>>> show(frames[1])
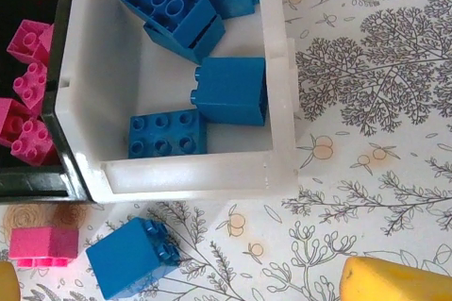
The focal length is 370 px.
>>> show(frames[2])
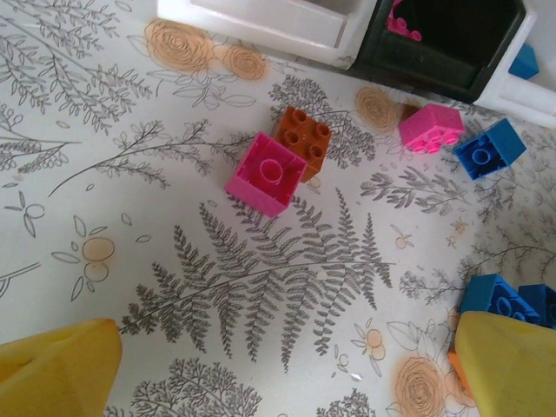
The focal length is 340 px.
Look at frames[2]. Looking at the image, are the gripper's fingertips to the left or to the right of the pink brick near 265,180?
right
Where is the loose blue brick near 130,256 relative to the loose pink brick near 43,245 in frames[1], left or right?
right
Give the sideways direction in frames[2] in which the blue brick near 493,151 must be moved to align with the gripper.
left
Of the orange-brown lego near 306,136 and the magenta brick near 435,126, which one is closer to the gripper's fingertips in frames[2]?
the orange-brown lego
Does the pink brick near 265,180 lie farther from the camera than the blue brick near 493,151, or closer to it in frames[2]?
closer
